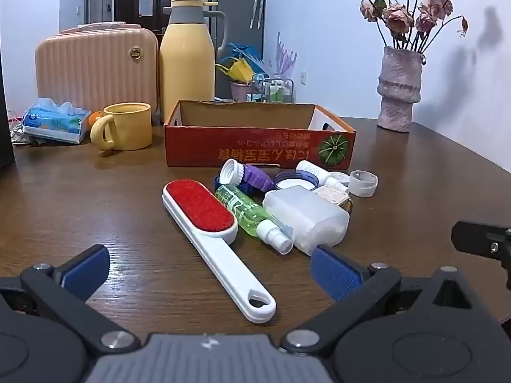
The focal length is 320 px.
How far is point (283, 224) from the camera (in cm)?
33.3
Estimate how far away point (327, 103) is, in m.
1.75
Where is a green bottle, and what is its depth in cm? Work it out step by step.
Position in the image: (254, 218)
Opposite edges: (244, 229), (264, 209)
Apparent size = sqrt((264 - 244)^2 + (229 - 209)^2) = 28 px
Actual size ≈ 3.2 cm
Depth = focal length * actual size / apparent size = 320 * 3.2 / 28 = 36.6 cm
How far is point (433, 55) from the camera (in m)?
0.82
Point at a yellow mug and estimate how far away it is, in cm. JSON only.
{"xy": [126, 123], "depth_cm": 57.8}
